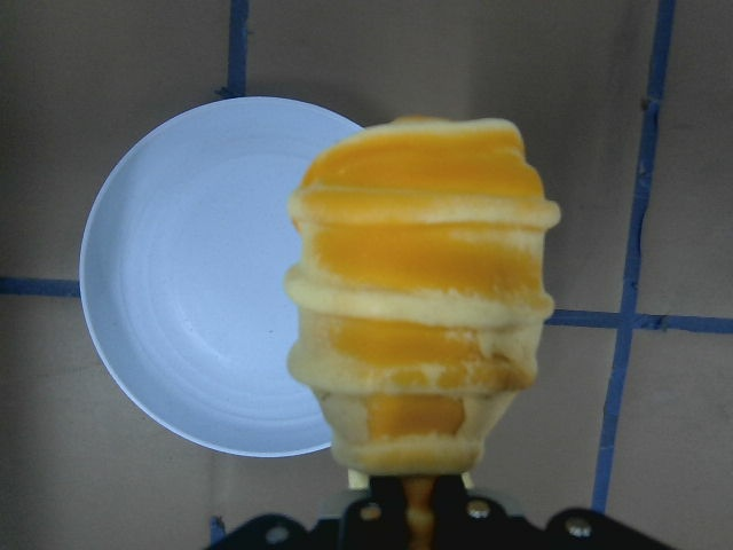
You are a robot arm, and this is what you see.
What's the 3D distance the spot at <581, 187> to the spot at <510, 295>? Approximately 0.221 m
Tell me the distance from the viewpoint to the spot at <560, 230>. Approximately 0.322 m
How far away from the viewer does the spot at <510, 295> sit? Approximately 0.126 m
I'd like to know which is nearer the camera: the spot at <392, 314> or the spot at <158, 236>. The spot at <392, 314>
